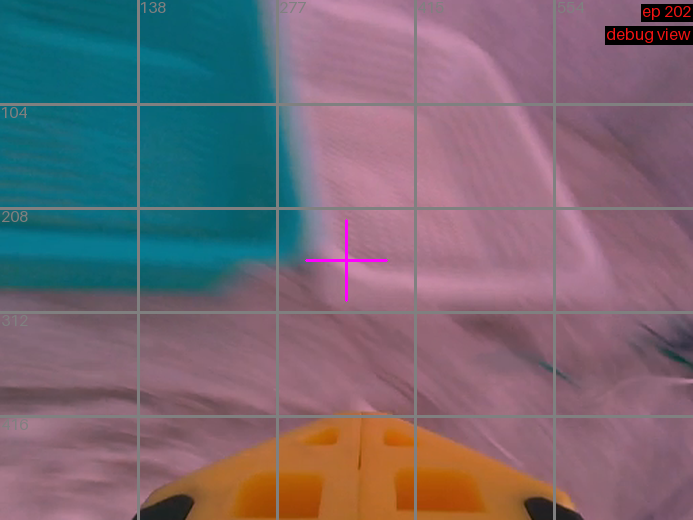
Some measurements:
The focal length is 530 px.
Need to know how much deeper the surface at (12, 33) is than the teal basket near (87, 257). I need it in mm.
Roughly 201 millimetres.
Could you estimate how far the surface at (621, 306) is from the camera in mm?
It's roughly 603 millimetres from the lens.
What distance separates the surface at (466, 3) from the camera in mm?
About 628 millimetres.
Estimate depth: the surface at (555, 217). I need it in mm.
Close to 488 millimetres.
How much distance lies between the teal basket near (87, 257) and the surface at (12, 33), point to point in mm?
~337 millimetres
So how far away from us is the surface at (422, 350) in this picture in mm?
Roughly 461 millimetres.
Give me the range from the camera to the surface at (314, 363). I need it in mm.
Close to 415 millimetres.
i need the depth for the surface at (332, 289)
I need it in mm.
The surface at (332, 289) sits about 410 millimetres away.
